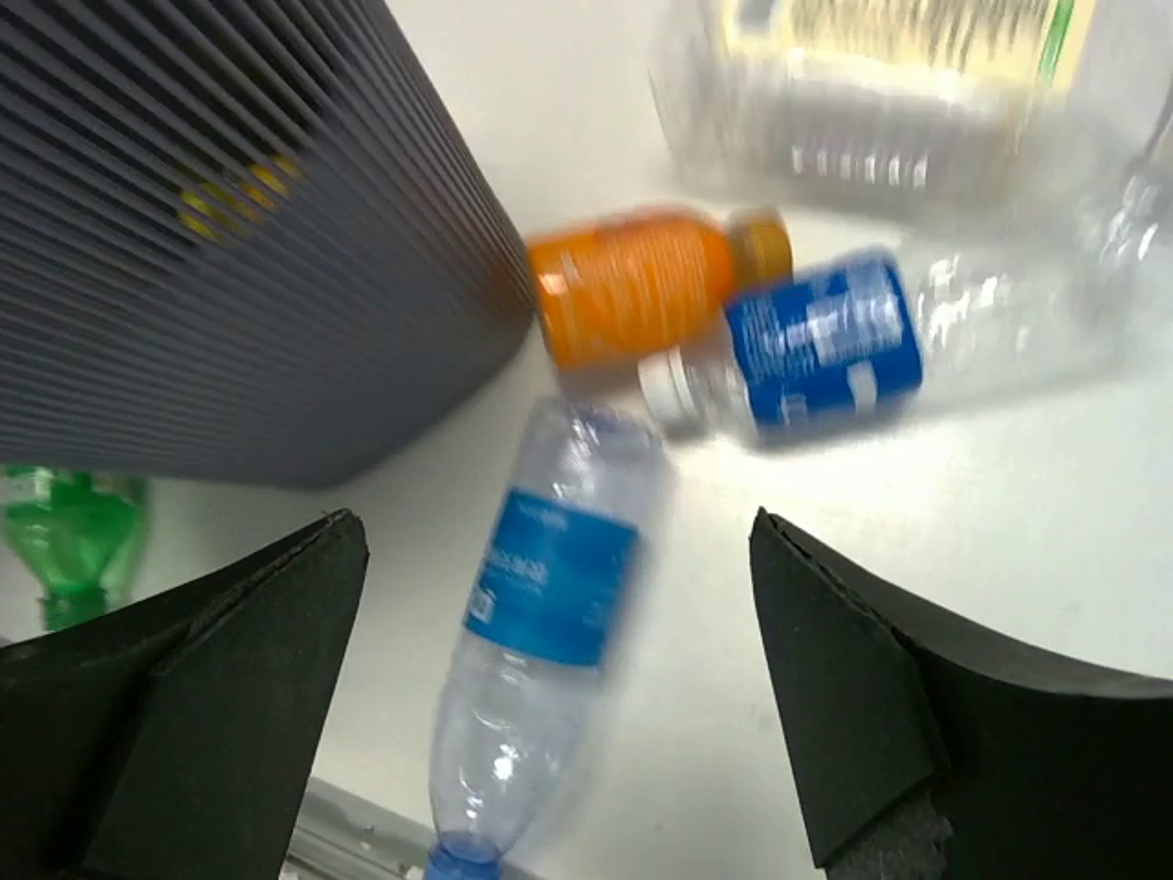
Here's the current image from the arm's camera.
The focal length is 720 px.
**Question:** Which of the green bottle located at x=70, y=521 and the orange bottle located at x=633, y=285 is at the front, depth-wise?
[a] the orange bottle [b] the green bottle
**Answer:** a

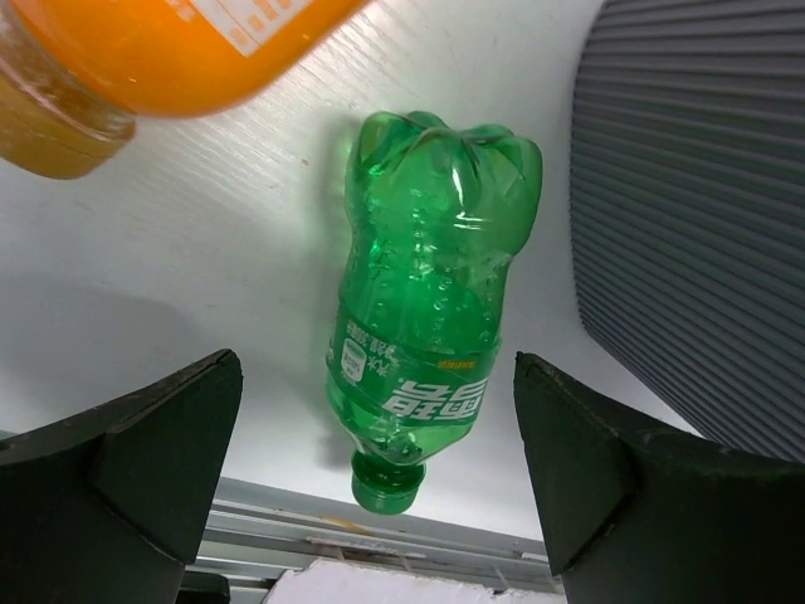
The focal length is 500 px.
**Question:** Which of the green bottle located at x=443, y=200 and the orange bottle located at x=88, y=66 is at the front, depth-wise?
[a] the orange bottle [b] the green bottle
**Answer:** a

